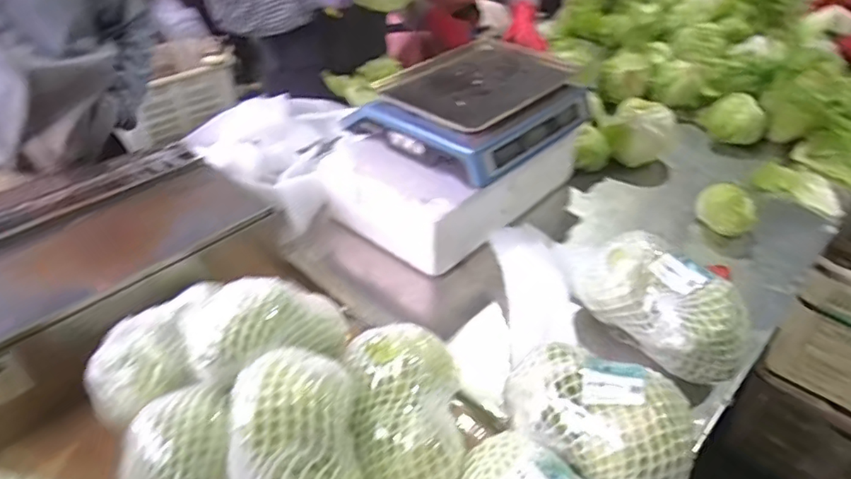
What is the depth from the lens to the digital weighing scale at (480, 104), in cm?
98.0
